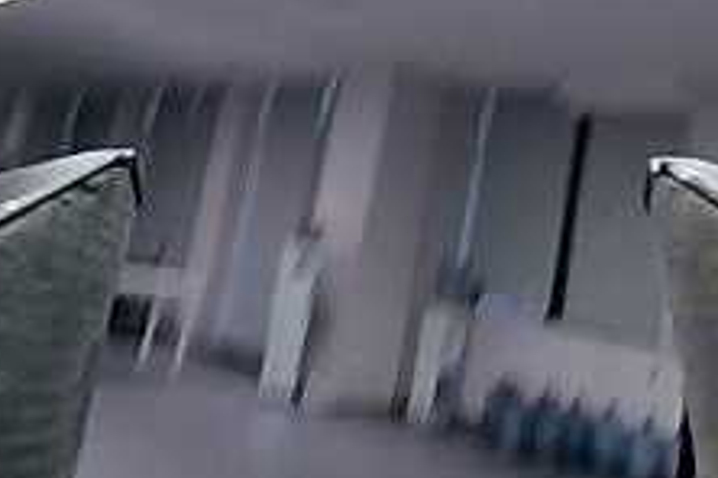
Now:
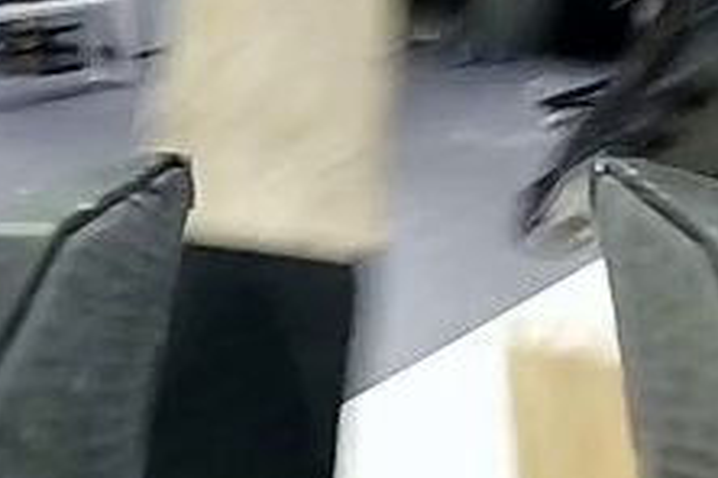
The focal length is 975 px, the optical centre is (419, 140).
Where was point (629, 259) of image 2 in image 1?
on the gripper
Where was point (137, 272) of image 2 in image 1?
on the gripper
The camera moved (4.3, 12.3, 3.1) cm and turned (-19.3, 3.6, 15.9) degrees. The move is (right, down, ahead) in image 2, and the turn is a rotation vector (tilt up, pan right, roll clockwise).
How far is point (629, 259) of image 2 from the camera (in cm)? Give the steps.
Match in image 1: it moves with the camera, so can't triangulate
Depth ≈ 8.7 cm
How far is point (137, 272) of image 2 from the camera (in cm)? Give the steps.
Match in image 1: it moves with the camera, so can't triangulate
Depth ≈ 8.7 cm
